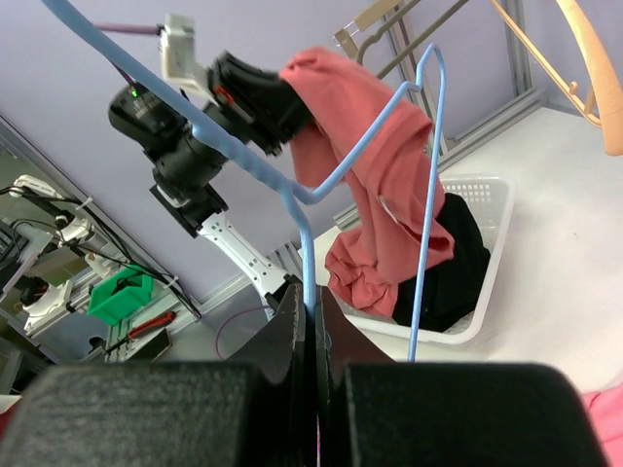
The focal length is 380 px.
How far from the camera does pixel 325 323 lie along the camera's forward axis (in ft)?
0.314

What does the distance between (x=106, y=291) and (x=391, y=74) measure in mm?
1011

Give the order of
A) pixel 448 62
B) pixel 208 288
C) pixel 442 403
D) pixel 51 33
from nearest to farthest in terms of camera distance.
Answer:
pixel 442 403 → pixel 51 33 → pixel 448 62 → pixel 208 288

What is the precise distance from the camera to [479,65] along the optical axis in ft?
2.904

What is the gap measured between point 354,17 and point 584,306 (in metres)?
0.632

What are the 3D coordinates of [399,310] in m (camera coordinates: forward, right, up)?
(0.632, 0.139, -0.121)

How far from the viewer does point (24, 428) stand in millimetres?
30

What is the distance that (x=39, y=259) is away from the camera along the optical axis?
2.799 feet

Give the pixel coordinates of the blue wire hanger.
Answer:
(307, 253)

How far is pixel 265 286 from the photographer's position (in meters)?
0.661

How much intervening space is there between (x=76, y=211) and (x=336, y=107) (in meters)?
0.633

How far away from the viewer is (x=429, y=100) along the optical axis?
2.679 feet

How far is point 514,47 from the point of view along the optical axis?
88.7cm

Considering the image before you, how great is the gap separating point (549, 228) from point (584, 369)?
76.0 cm

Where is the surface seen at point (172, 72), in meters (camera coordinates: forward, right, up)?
(0.336, -0.127, 0.147)

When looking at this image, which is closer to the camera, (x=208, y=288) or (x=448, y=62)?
(x=448, y=62)

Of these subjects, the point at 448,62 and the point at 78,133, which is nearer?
the point at 78,133

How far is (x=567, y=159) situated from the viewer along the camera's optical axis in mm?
772
